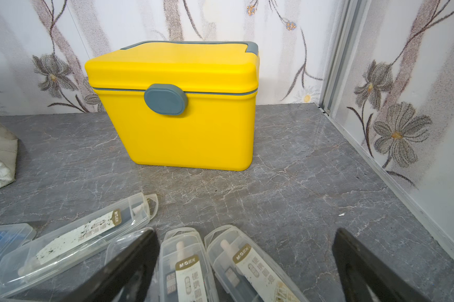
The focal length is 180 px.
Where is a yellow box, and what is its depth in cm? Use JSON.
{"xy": [176, 91], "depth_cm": 19.5}
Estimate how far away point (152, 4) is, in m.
0.37
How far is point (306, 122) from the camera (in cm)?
40.2
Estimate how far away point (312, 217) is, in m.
0.22
